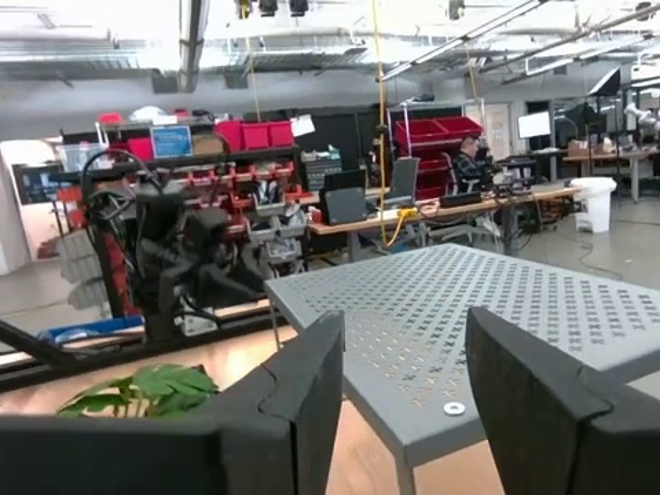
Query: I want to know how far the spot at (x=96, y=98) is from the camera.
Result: That's 4.86 m.
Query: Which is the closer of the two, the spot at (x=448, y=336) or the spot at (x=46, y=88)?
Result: The spot at (x=448, y=336) is the nearer one.
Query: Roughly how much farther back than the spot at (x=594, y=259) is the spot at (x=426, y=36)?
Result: The gap is 1.17 m.
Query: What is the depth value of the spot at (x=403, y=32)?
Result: It's about 4.61 m away.
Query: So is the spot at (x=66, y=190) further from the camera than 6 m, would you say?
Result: no
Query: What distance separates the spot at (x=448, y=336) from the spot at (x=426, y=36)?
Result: Best guess: 5.09 m.
